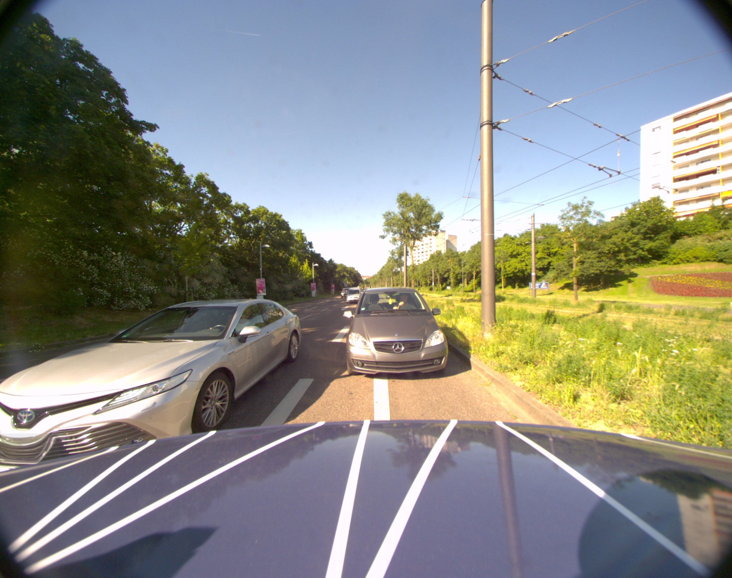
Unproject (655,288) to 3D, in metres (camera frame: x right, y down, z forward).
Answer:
(33.77, -0.38, 30.12)

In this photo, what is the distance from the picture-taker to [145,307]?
15543 mm

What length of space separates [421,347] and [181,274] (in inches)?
896

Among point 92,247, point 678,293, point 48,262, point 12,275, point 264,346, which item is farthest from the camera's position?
point 678,293

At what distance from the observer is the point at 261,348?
13.6ft

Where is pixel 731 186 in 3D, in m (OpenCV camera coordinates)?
(74.40, -21.50, 52.57)

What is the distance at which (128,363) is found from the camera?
2.84m

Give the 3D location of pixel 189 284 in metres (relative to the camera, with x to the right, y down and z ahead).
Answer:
(-14.70, -0.58, 21.26)

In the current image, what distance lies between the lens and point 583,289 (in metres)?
36.5

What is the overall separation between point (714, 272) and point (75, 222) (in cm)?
5549

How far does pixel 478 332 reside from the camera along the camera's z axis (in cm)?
721

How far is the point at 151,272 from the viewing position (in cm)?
1725

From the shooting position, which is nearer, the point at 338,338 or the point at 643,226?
the point at 338,338

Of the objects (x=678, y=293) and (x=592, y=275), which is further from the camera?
(x=592, y=275)

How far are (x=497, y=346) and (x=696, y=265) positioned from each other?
156 feet

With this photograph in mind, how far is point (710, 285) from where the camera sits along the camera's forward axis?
27378 millimetres

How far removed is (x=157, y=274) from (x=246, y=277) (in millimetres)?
11576

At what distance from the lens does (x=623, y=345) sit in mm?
5217

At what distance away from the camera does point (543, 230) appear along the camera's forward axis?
5264 centimetres

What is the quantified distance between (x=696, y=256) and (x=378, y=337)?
2006 inches

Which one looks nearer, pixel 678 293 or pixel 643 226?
pixel 678 293

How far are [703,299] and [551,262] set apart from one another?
24.7 m

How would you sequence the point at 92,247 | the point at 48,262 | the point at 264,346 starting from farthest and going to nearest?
the point at 92,247
the point at 48,262
the point at 264,346
